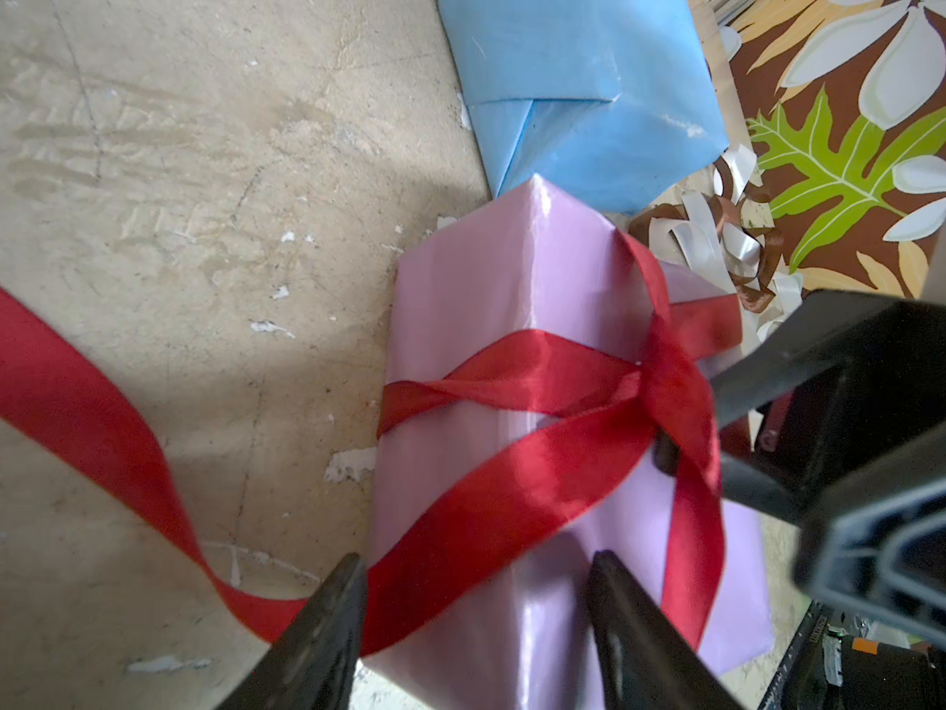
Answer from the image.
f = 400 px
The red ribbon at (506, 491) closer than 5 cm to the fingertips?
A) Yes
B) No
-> A
